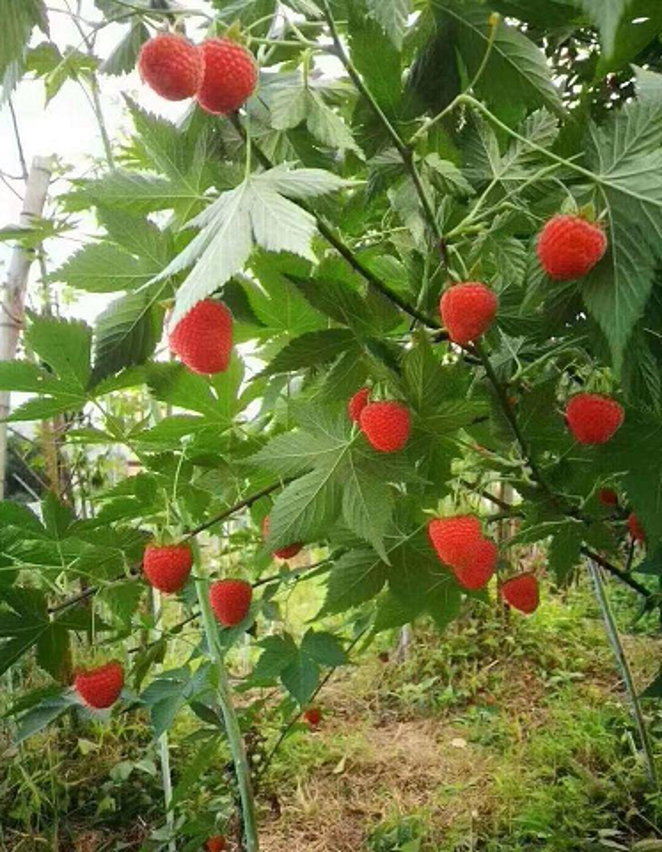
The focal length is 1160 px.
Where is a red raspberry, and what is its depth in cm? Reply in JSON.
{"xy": [226, 77], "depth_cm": 38.8}
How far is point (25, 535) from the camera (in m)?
0.642
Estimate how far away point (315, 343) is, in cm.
48.6
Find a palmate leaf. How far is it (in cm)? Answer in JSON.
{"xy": [249, 229], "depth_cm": 37.2}
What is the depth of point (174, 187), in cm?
48.7
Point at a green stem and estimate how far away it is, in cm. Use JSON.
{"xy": [623, 671], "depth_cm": 109.5}
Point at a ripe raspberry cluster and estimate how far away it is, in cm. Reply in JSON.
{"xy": [199, 71], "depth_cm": 39.1}
